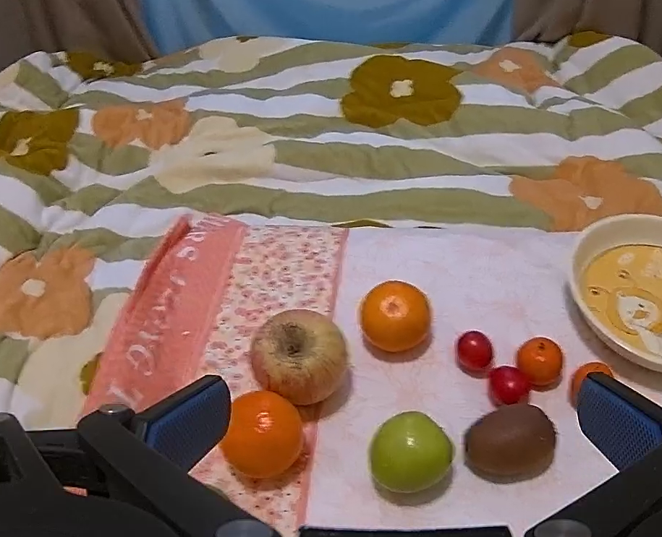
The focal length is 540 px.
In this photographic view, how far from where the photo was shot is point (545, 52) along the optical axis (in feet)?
4.22

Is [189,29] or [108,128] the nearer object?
[108,128]

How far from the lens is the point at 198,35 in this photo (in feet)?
5.24

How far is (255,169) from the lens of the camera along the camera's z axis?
3.194ft

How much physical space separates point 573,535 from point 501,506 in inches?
12.31

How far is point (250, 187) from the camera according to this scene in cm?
95.8

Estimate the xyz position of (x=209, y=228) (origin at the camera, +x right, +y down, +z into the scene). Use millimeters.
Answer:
(-133, -42, 578)

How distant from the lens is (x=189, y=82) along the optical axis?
4.233ft

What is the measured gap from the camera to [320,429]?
394 mm

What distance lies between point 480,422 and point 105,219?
2.697 feet

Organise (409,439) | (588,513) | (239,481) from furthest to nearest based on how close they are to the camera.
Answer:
(239,481)
(409,439)
(588,513)

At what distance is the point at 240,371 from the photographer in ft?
1.44

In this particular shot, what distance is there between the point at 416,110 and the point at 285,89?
1.058ft

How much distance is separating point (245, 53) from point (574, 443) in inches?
49.07

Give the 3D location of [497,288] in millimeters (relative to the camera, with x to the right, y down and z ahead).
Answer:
(152, 18, 480)

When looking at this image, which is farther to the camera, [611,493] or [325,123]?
[325,123]

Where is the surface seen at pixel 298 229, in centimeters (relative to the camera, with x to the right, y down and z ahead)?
(-3.5, -4.1, 56.8)

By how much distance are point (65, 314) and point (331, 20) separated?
47.03 inches

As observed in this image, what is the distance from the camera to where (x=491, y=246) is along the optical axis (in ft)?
1.71

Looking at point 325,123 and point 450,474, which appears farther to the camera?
point 325,123

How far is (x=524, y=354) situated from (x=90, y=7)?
159.1 centimetres

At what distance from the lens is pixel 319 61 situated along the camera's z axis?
1.21 m

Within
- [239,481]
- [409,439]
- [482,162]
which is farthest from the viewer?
[482,162]
